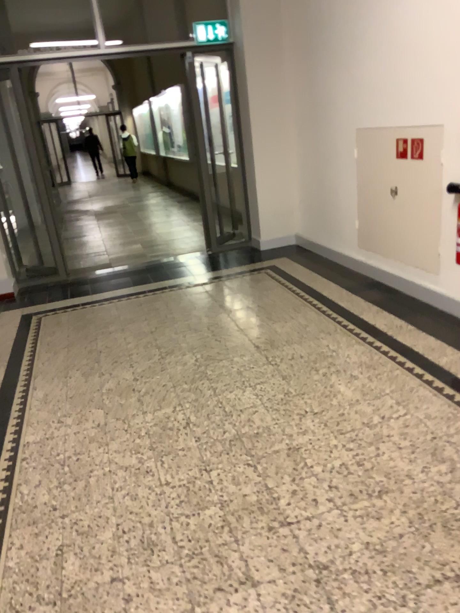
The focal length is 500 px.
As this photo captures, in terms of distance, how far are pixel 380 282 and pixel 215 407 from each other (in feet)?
7.02

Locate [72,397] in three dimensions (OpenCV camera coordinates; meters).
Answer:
(-0.91, 0.57, 2.91)

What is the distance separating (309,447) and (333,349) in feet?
3.26

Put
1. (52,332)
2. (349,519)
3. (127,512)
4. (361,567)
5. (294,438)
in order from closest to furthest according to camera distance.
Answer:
(361,567) → (349,519) → (127,512) → (294,438) → (52,332)

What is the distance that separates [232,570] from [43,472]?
42.0 inches

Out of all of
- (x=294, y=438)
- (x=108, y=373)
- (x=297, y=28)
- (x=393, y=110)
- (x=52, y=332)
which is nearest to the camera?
(x=294, y=438)

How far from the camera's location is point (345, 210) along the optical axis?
4551mm

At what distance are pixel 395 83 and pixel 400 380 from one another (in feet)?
7.03

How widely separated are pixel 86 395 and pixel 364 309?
202 cm

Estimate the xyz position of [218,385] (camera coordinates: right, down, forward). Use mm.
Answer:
(-62, 488, 2852)

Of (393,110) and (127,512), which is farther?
(393,110)

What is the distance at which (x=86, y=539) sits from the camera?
1.87 m

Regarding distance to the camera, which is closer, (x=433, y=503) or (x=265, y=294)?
(x=433, y=503)

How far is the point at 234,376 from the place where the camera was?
9.64 feet

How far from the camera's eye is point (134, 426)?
255cm

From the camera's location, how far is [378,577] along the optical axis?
158 cm

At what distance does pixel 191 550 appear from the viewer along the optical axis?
176 cm

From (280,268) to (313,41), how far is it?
6.88 feet

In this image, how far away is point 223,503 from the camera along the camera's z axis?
1.97 m

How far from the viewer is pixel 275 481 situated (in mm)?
2045

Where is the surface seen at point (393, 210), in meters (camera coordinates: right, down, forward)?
(1.25, -0.68, 3.83)

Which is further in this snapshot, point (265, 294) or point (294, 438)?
point (265, 294)

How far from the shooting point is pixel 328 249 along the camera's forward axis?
4980mm
